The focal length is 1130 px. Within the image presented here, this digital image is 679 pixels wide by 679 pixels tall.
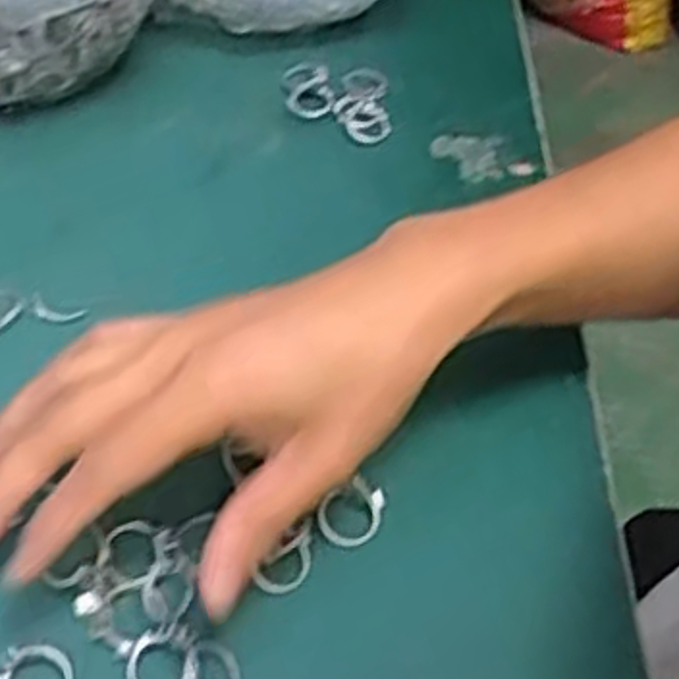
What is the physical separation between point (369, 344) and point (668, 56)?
1.716m

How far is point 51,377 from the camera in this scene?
1.122 ft

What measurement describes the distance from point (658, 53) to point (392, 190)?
5.050ft

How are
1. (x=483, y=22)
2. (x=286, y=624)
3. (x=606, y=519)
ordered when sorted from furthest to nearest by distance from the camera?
(x=483, y=22) → (x=606, y=519) → (x=286, y=624)

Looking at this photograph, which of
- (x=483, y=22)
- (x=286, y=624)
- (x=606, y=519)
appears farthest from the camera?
(x=483, y=22)

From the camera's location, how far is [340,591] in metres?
0.371

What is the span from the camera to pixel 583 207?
380 mm

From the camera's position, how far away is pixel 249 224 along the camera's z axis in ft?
1.594

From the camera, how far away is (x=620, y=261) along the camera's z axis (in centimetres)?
37.8

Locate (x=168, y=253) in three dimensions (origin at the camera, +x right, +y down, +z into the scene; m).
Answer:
(-0.072, -0.036, 0.472)

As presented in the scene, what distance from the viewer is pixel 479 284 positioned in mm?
353

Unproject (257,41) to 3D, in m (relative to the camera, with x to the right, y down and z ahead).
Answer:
(-0.041, -0.148, 0.550)

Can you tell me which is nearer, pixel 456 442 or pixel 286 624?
pixel 286 624

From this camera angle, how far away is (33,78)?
0.485 m

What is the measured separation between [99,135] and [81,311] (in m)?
0.105

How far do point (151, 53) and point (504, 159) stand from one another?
0.176 meters

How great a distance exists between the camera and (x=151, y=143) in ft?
1.648

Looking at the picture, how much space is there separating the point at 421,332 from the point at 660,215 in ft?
0.328

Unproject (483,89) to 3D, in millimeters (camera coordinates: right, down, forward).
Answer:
(70, -123, 551)

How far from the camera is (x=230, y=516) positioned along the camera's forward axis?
329 mm

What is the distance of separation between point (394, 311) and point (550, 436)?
4.27 inches

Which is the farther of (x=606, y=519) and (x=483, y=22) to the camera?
(x=483, y=22)
